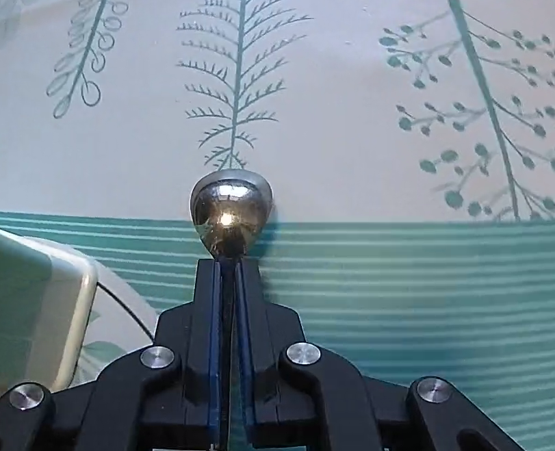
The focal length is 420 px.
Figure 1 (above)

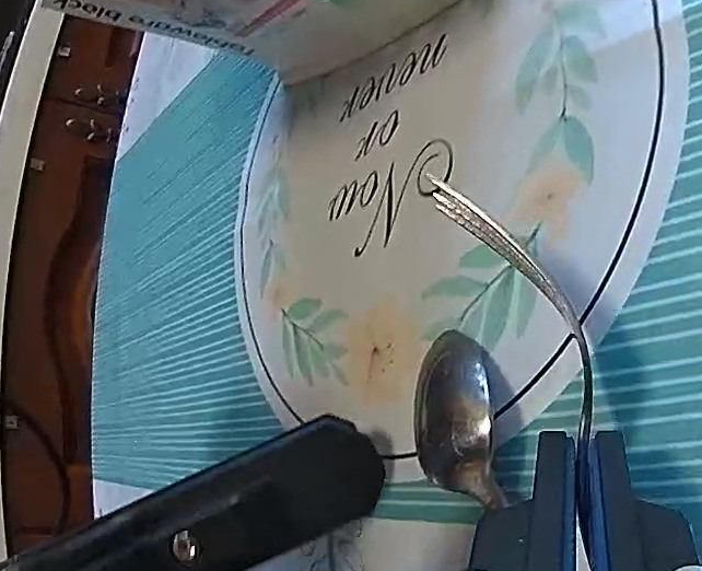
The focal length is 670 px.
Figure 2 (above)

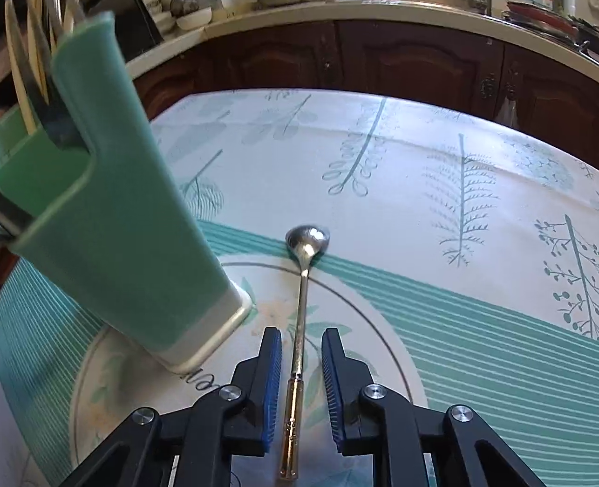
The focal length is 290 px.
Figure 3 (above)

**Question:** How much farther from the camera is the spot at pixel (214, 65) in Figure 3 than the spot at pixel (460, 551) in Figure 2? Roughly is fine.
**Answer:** 67cm.

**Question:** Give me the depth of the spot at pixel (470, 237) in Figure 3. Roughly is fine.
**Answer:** About 20cm.

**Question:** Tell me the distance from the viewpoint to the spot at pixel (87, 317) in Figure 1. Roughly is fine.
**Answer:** About 17cm.

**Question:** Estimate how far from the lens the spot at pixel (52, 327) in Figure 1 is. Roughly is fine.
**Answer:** About 16cm.

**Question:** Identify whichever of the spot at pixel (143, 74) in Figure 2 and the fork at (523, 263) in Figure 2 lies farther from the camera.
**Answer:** The spot at pixel (143, 74) in Figure 2.

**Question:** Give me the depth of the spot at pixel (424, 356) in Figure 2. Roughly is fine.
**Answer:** About 18cm.

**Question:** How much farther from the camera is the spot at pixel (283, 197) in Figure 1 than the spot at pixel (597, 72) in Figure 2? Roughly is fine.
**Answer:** 3cm.

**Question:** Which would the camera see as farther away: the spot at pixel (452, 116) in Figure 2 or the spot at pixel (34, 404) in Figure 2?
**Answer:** The spot at pixel (34, 404) in Figure 2.

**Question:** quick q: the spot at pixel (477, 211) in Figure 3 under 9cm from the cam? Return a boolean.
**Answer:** False

